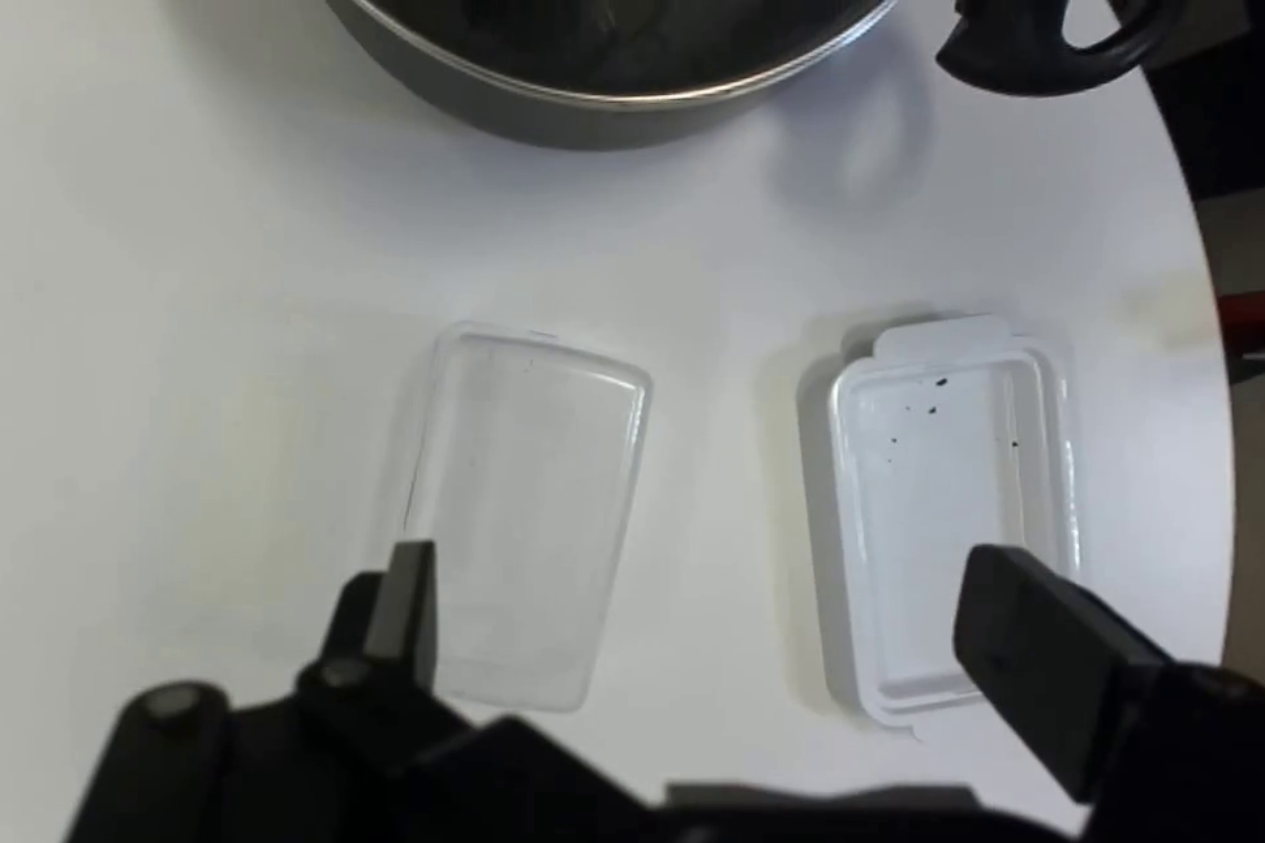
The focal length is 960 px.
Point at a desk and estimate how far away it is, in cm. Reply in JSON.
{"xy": [72, 327], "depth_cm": 40.2}
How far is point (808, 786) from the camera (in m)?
0.43
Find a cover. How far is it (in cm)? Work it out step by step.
Location: (530, 514)
Edge pixels: (470, 700), (553, 340)
Apparent size = sqrt((553 - 470)^2 + (700 - 340)^2) = 369 px
Real size ≈ 16.3 cm
Depth = focal length * real size / apparent size = 960 * 16.3 / 369 = 42.4 cm
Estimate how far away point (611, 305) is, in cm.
41.0
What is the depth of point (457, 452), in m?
0.41
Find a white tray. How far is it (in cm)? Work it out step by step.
Location: (934, 514)
Edge pixels: (842, 529), (1076, 510)
Apparent size = sqrt((1076 - 842)^2 + (529 - 510)^2) = 235 px
Real size ≈ 10.6 cm
Depth = focal length * real size / apparent size = 960 * 10.6 / 235 = 43.3 cm
